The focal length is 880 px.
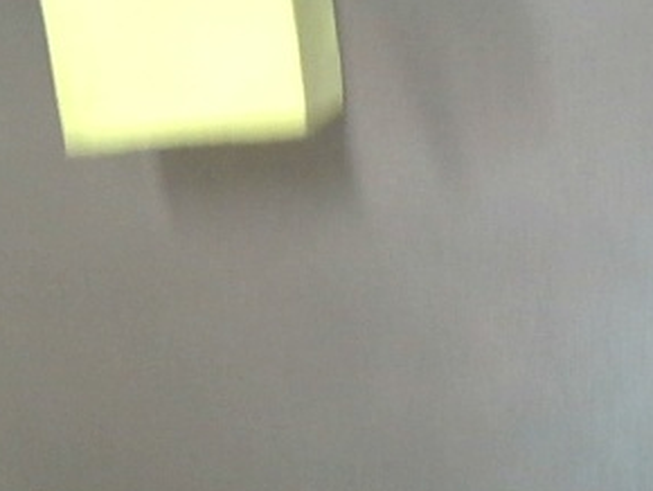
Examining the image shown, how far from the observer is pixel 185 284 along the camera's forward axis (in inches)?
11.08

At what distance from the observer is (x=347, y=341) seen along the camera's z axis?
0.277 m

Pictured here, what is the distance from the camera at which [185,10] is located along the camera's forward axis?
199 mm

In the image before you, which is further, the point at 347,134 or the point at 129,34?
the point at 347,134

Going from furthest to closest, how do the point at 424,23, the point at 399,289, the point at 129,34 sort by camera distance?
1. the point at 399,289
2. the point at 424,23
3. the point at 129,34

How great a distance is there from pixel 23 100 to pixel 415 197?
0.124 m

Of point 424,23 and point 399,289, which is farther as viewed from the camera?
point 399,289

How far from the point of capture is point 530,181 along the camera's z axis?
0.832 ft

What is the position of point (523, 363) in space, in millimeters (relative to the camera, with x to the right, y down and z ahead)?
(61, 37, 268)

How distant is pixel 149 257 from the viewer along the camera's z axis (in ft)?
0.923

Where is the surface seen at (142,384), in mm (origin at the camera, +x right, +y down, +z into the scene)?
(-60, 45, 293)

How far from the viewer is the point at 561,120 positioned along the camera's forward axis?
0.812ft

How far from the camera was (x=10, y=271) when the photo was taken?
11.46 inches

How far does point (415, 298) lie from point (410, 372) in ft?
0.081

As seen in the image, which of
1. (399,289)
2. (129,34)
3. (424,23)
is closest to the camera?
(129,34)

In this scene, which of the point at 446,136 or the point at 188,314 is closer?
the point at 446,136

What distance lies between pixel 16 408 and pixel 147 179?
0.095 meters

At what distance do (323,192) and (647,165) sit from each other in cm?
9.6

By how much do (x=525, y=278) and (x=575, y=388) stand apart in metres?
0.039

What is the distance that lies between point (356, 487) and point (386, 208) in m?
0.095

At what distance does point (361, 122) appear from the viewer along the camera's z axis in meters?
0.258

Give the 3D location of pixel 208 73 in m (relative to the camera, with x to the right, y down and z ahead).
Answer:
(-0.027, -0.040, 0.202)

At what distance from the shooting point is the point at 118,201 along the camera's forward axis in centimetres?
27.8
